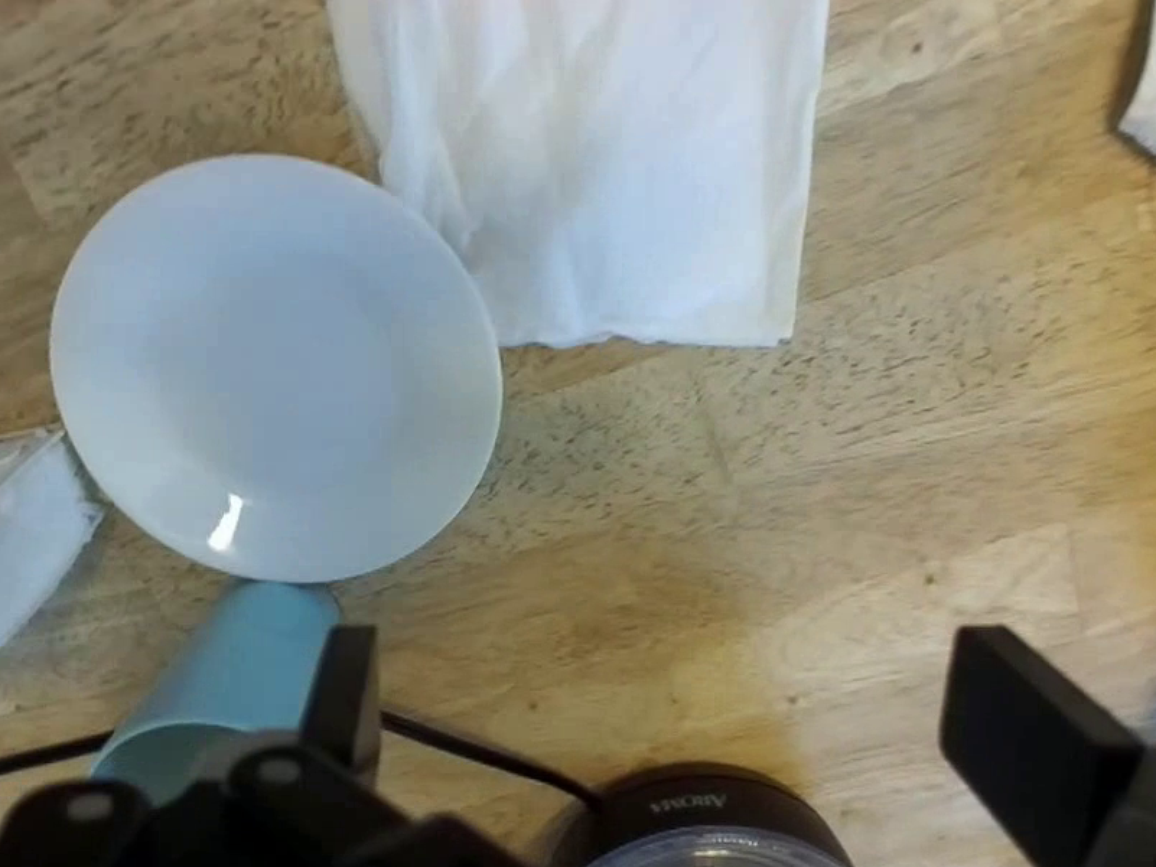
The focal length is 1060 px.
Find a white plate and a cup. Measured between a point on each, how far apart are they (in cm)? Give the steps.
White plate: at (277, 368), depth ≈ 40.2 cm
Cup: at (234, 671), depth ≈ 35.9 cm
Difference in the image plane ≈ 11.0 cm
Depth difference = 40.2 − 35.9 = 4.3 cm
Straight-line distance = √(difference in the image plane² + depth difference²) = √(11.0² + 4.3²) = 11.8 cm
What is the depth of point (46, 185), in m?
0.376
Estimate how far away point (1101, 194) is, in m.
0.369
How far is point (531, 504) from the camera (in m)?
0.434
